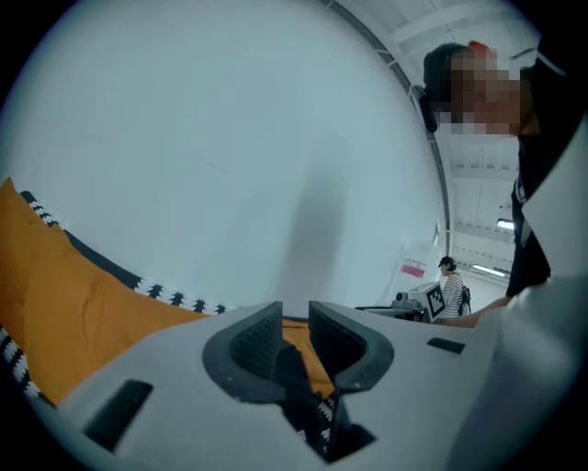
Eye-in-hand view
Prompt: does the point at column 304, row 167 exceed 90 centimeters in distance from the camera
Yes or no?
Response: No

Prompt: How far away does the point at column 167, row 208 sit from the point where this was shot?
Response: About 27.6 centimeters

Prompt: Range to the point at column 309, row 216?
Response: About 47.3 centimeters

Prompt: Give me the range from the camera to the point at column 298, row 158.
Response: About 41.7 centimeters

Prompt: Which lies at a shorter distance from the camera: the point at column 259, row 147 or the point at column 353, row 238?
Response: The point at column 259, row 147

